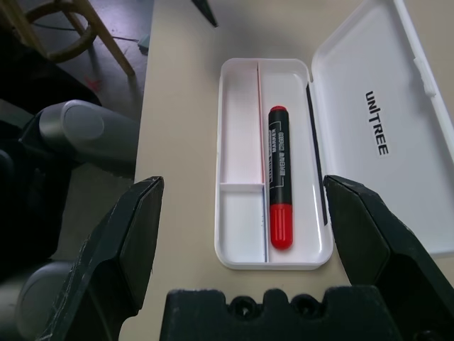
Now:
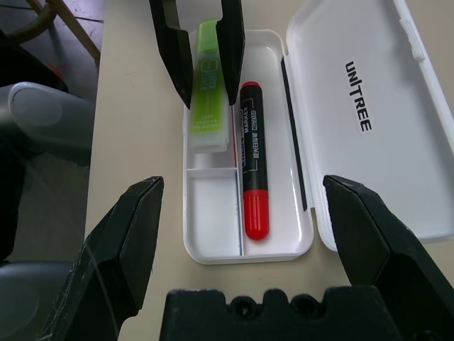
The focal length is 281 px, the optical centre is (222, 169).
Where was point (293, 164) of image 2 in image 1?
[315, 182]
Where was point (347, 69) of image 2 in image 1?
[367, 98]
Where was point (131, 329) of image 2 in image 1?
hidden
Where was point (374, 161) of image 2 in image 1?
[390, 182]
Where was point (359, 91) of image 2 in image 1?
[377, 118]
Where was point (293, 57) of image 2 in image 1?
[317, 85]
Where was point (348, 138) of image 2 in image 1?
[367, 161]
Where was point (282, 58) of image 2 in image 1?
[307, 85]
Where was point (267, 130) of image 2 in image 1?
[292, 150]
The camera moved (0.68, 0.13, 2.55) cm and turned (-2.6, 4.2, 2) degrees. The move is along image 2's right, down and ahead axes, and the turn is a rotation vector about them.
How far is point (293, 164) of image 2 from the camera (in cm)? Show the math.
Same point in image 1: (315, 182)
Lens distortion: small
With the camera's turn undone = (315, 182) rotated by (2.6, -4.2, -2) degrees = (293, 166)
Parallax in y = 166 - 164 = 2 px, too small to triangulate
Depth ≈ 20.9 cm
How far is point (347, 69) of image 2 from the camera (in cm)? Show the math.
Same point in image 1: (367, 98)
Lens distortion: small
With the camera's turn undone = (367, 98) rotated by (2.6, -4.2, -2) degrees = (341, 82)
Parallax in y = 82 - 69 = 13 px
Pixels from centre = 82 - 169 = -87 px
Depth = (focal length * move down - pixels from centre * move ahead) / parallax = (281 * 0.13 - (-87) * 2.55) / 13 = (36.53 - (-221.85)) / 13 = 258.38 / 13 = 19.9 cm
